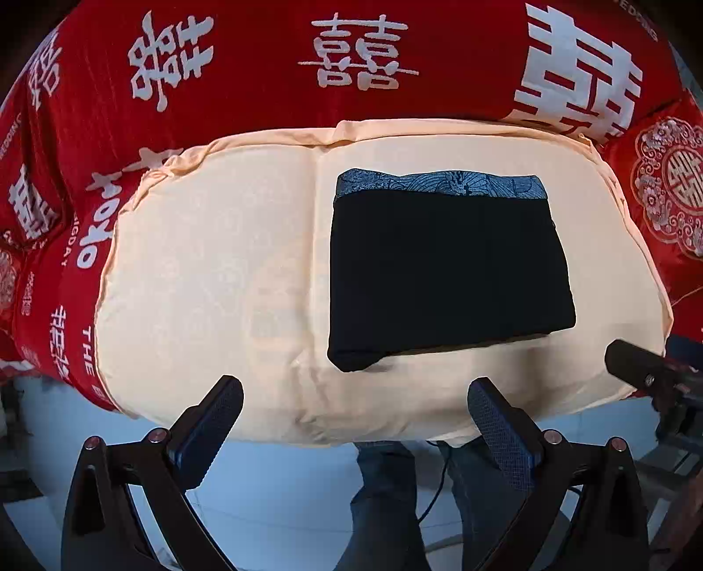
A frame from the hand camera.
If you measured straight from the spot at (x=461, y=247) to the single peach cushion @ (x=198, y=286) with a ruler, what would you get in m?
About 0.352 m.

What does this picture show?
A folded black cloth with a blue patterned edge lies on a pale peach padded surface surrounded by red fabric with white characters, with dark gripper jaws in the foreground.

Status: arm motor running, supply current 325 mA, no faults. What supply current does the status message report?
The reported supply current is 325 mA.

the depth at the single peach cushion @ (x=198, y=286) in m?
About 0.338 m.

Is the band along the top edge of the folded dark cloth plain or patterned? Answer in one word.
Patterned

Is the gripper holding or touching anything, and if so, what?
Nothing, the jaws are empty

